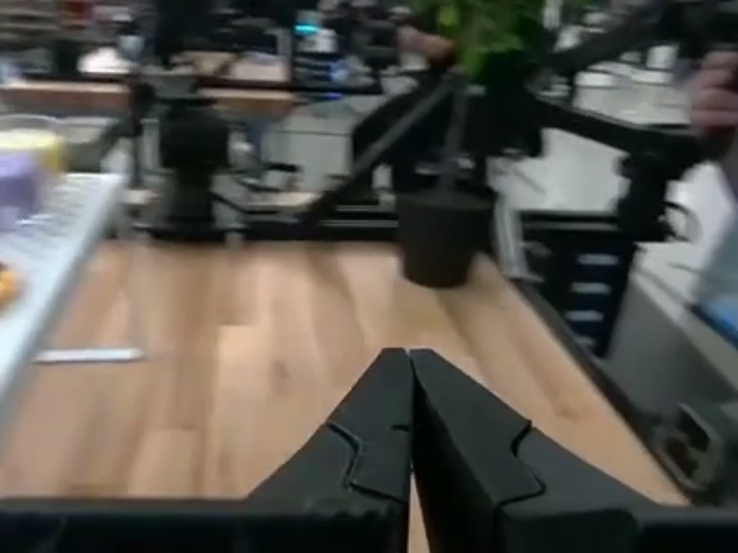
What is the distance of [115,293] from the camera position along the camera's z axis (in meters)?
0.606

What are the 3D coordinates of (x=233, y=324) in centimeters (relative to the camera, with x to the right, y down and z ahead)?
(-13.0, 4.6, 57.1)

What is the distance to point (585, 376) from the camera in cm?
53.0

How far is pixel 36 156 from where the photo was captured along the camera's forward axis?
0.378 m

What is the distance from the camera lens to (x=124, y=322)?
55.6cm

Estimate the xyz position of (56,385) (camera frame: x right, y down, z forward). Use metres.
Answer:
(-0.248, 0.087, 0.467)

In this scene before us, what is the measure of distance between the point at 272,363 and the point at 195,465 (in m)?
0.132

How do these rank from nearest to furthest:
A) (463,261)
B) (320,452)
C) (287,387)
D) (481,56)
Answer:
(320,452) < (287,387) < (481,56) < (463,261)

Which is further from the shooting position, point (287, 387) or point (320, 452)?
point (287, 387)

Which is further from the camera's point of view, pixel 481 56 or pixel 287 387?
pixel 481 56

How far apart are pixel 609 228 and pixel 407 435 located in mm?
833

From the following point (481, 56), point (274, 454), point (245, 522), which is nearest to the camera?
point (245, 522)

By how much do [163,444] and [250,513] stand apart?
1.372ft

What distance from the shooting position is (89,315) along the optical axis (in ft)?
1.853

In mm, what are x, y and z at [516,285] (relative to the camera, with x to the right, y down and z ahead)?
(169, 11, 692)

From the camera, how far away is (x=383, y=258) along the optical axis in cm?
73.2

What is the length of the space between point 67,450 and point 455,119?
0.477 meters

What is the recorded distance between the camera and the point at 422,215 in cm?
62.8

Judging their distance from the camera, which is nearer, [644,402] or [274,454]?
[274,454]

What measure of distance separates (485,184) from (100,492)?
0.517 metres

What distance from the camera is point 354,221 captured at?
2.552 ft

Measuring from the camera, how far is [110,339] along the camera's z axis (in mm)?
530

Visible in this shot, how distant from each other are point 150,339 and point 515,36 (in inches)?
17.67
